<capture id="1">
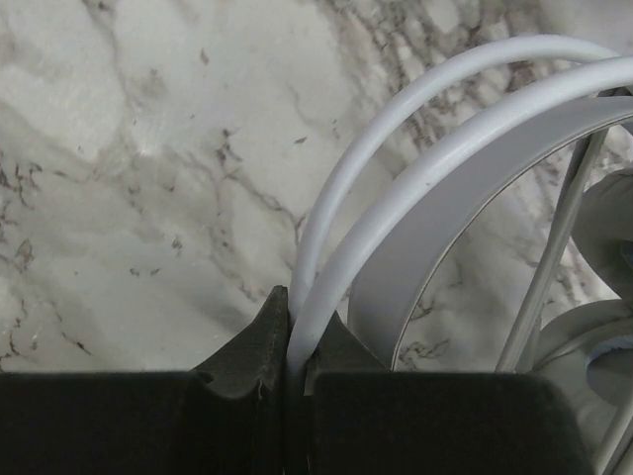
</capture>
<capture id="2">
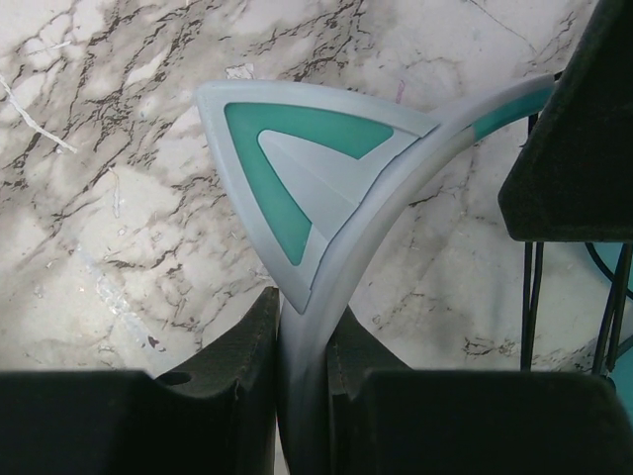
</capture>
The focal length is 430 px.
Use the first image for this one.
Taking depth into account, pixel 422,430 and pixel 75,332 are 17.5 cm apart.
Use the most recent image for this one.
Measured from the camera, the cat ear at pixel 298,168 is 9.1 cm away.
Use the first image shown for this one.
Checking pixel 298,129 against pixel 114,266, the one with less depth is pixel 114,266.
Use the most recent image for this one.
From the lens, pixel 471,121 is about 9.3 cm away.
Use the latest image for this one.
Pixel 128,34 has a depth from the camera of 17.1 cm.
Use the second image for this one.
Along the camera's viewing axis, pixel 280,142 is 8.9 cm out.
